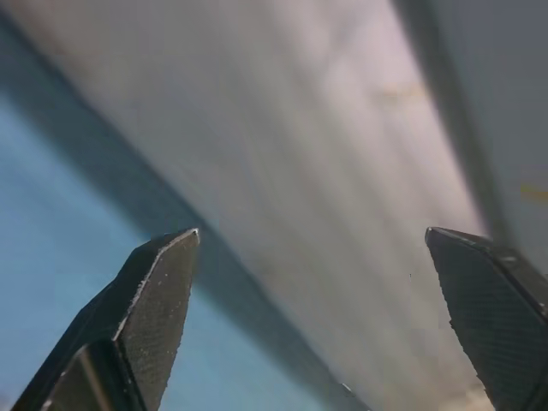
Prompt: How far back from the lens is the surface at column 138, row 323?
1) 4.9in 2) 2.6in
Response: 2)

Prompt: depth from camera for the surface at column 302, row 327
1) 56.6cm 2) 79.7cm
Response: 2)

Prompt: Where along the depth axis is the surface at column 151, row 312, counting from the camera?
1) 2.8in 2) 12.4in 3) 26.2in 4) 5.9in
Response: 1)

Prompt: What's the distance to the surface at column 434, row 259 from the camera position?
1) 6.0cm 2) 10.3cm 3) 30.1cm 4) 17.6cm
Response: 2)

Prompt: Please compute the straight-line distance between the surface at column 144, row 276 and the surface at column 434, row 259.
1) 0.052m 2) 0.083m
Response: 2)

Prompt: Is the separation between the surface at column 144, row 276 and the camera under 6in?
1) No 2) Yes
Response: 2)

